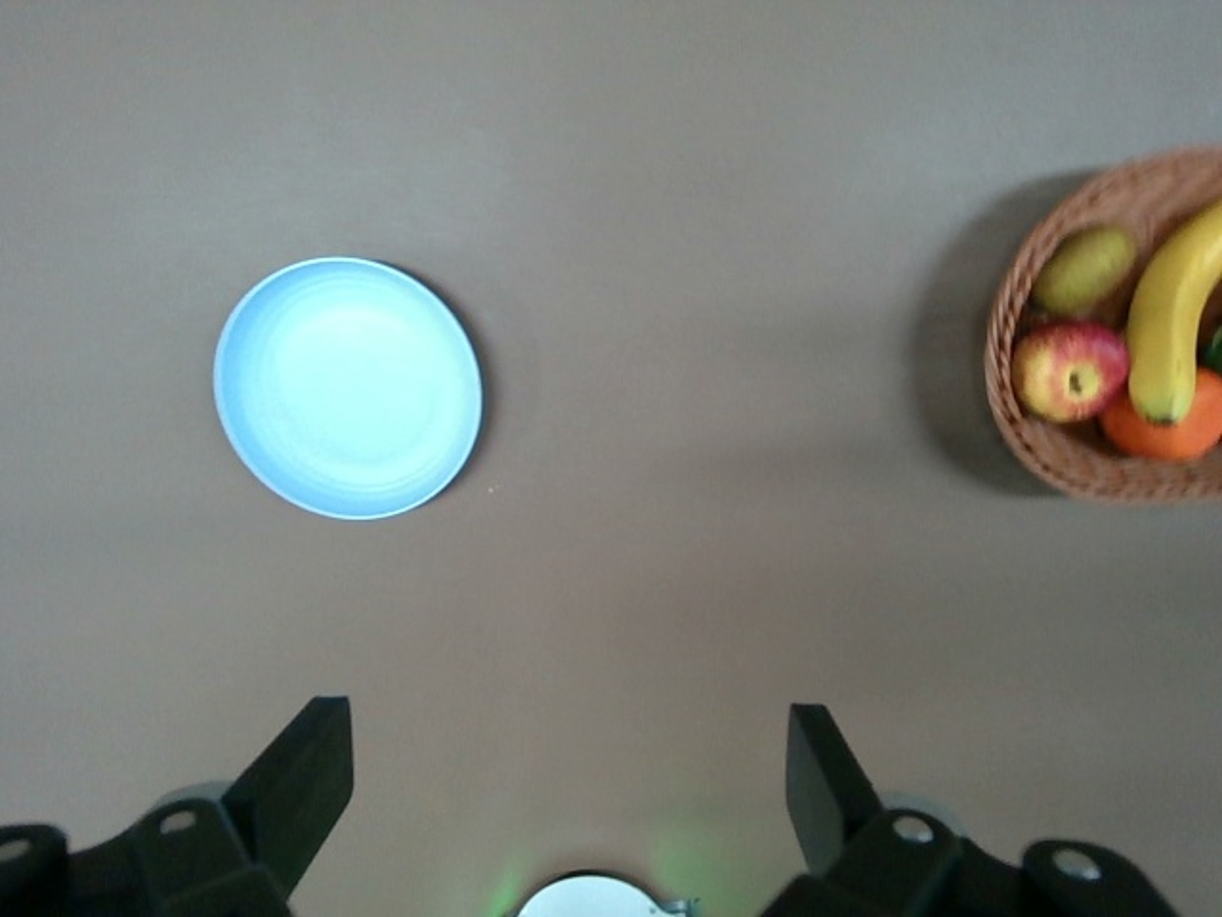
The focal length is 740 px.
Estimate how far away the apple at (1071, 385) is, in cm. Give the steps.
Physical size ≈ 6.9 cm
Opposite edges: (1071, 321), (1071, 421)
Apparent size = 421 - 321 = 100 px
Depth = focal length * physical size / apparent size = 740 * 6.9 / 100 = 51.1 cm
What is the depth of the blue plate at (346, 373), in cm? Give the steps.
Physical size ≈ 19.9 cm
Opposite edges: (214, 388), (480, 388)
Apparent size = 480 - 214 = 266 px
Depth = focal length * physical size / apparent size = 740 * 19.9 / 266 = 55.4 cm
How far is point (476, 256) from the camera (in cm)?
55.4
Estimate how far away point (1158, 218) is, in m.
0.537
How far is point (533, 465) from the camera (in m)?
0.597
